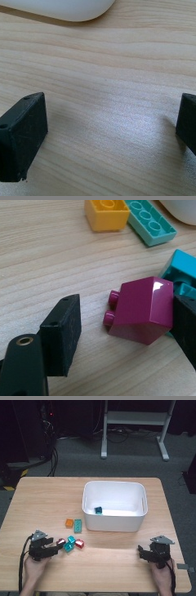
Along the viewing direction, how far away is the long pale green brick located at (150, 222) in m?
0.166 m.
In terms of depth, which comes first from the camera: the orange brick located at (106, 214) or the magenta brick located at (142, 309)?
The magenta brick.
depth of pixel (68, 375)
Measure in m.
0.100 m.
